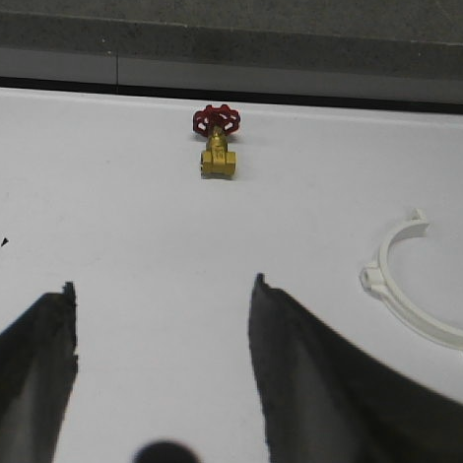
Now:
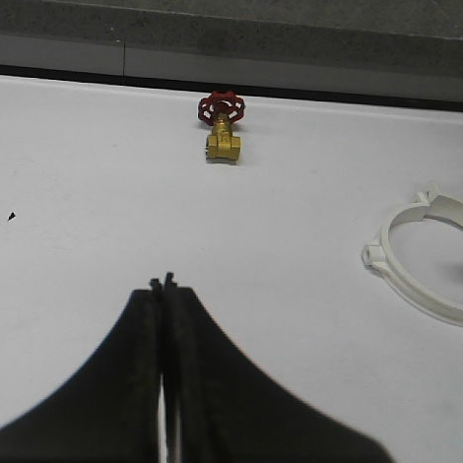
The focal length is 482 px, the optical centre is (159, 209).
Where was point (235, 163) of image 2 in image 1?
[231, 178]
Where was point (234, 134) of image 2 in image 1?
[230, 148]
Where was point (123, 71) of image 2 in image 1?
[117, 80]
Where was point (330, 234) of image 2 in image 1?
[327, 254]
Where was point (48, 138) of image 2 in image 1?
[41, 155]
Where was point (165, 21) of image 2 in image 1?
[158, 31]
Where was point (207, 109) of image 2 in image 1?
[202, 122]
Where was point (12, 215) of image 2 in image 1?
[5, 240]
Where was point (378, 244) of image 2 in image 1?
[377, 267]
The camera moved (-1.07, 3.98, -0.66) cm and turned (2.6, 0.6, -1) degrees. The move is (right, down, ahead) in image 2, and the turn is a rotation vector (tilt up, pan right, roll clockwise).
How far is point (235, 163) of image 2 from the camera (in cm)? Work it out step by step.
Match in image 1: (231, 178)
Lens distortion: small
With the camera's turn undone = (231, 178) rotated by (-2.6, -0.6, 1) degrees = (226, 201)
Shift in y = 201 - 163 = 38 px
Pixels from centre = 201 - 209 = -8 px
Depth = (focal length * move down - pixels from centre * move ahead) / shift = (482 * 3.98 - (-8) * (-0.66)) / 38 = (1918.36 - 5.28) / 38 = 1913.08 / 38 = 50.3 cm
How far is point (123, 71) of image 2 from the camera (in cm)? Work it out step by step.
Match in image 1: (117, 80)
Lens distortion: small
With the camera's turn undone = (117, 80) rotated by (-2.6, -0.6, 1) degrees = (114, 102)
Shift in y = 102 - 71 = 31 px
Pixels from centre = 102 - 209 = -107 px
Depth = (focal length * move down - pixels from centre * move ahead) / shift = (482 * 3.98 - (-107) * (-0.66)) / 31 = (1918.36 - 70.62) / 31 = 1847.74 / 31 = 59.6 cm
